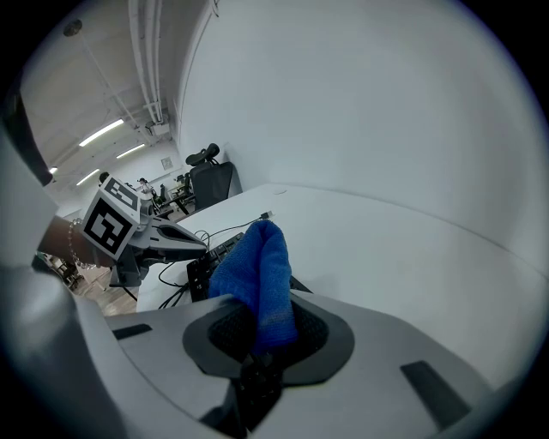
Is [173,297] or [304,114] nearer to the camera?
[173,297]

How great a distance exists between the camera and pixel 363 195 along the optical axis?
33.2 cm

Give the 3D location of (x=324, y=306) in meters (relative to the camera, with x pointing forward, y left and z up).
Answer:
(0.069, -0.032, -0.050)

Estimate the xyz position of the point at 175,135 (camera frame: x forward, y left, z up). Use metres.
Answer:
(3.020, 3.051, 2.808)

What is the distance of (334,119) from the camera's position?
0.291m

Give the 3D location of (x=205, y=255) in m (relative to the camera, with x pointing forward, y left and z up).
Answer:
(0.223, 0.125, -0.057)

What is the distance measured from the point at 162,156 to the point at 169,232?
613.7 cm

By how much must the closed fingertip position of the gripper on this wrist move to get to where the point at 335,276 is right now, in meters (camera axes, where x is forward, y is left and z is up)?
(0.055, -0.094, -0.018)

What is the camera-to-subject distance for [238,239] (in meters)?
0.243

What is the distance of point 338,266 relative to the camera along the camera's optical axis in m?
0.173

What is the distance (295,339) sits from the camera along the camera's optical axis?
0.206 feet

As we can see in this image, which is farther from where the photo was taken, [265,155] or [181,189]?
[181,189]

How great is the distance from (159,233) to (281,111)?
54.7 cm

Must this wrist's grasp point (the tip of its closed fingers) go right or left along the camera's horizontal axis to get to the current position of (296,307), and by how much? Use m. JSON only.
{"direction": "right", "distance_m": 0.022}

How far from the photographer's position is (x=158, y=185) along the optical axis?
13.604 feet

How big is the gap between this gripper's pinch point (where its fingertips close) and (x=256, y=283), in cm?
2.0

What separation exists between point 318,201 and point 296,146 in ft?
0.803

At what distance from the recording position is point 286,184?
22.73 inches

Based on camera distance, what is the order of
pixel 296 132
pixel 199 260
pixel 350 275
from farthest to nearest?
1. pixel 296 132
2. pixel 199 260
3. pixel 350 275

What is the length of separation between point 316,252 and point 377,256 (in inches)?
3.85

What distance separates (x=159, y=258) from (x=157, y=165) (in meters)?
6.217

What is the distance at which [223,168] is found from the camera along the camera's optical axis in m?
0.943

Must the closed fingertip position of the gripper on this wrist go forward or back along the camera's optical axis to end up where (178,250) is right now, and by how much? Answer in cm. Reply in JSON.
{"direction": "forward", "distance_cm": 6.9}

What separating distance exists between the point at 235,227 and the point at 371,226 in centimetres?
31.9

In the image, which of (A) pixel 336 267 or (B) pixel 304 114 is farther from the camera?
(B) pixel 304 114

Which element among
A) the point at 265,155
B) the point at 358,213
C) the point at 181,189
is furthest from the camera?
the point at 181,189

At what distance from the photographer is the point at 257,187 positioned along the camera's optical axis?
65.5 centimetres
